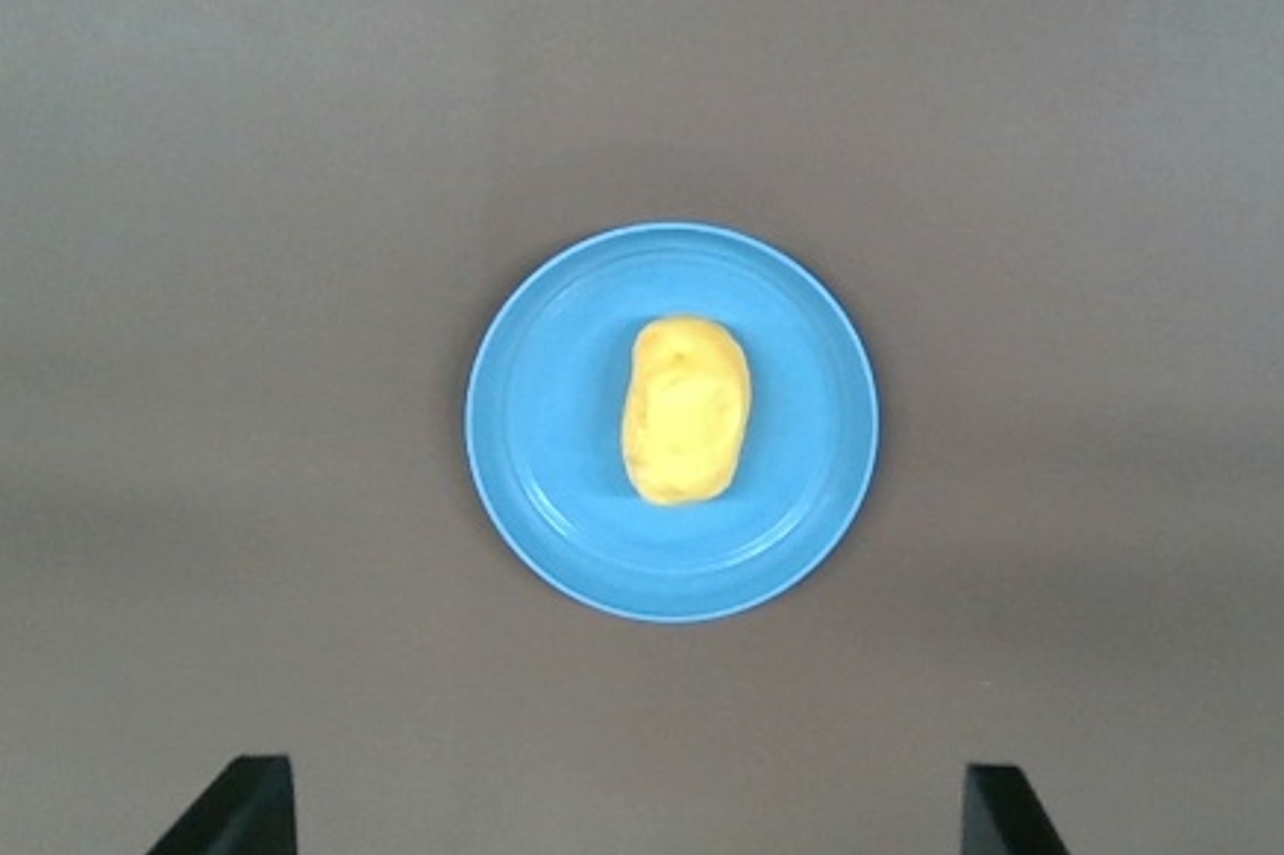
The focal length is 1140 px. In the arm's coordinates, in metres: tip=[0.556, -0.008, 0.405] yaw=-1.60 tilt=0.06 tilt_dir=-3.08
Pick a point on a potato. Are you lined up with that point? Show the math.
Potato: at (691, 392)
Going straight down, the gripper lands at: (679, 368)
Gap right in the picture ≈ 0.006 m
Gap up in the picture ≈ -0.011 m
Picture right, in the arm's axes = (cos(yaw), sin(yaw)) = (cos(-1.60), sin(-1.60)) = (-0.029, -1.000)
Picture up, in the arm's axes = (-sin(yaw), cos(yaw)) = (1.000, -0.029)
Move = gap right × picture right + gap up × picture up = 0.006 × (-0.029, -1.000) + (-0.011) × (1.000, -0.029) = (-0.011, -0.006) m
New position = tip + move = (0.556, -0.008) + (-0.011, -0.006) = (0.545, -0.014) m
Length of the move = √((-0.011)² + (-0.006)²) = 0.013 m
Lined up (within 0.02 m)? 0.013 < 0.02, so yes
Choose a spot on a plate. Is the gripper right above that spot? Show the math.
Plate: at (547, 386)
Going straight down, the gripper lands at: (679, 368)
Gap right in the picture ≈ -0.065 m
Gap up in the picture ≈ -0.015 m
Picture right, in the arm's axes = (cos(yaw), sin(yaw)) = (cos(-1.60), sin(-1.60)) = (-0.029, -1.000)
Picture up, in the arm's axes = (-sin(yaw), cos(yaw)) = (1.000, -0.029)
Move = gap right × picture right + gap up × picture up = -0.065 × (-0.029, -1.000) + (-0.015) × (1.000, -0.029) = (-0.013, 0.065) m
New position = tip + move = (0.556, -0.008) + (-0.013, 0.065) = (0.543, 0.057) m
Length of the move = √((-0.013)² + 0.065²) = 0.066 m
Lined up (within 0.02 m)? 0.066 ≥ 0.02, so no
